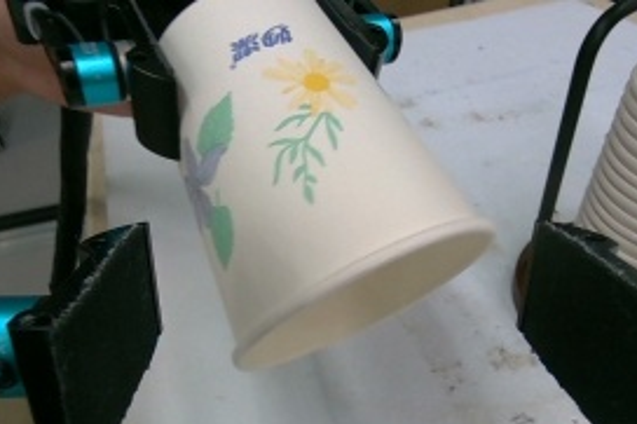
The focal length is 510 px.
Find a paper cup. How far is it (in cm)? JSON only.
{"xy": [343, 228], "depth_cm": 9.7}
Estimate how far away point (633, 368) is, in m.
0.075
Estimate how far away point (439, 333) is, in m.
0.246
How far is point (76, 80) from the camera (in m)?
0.124
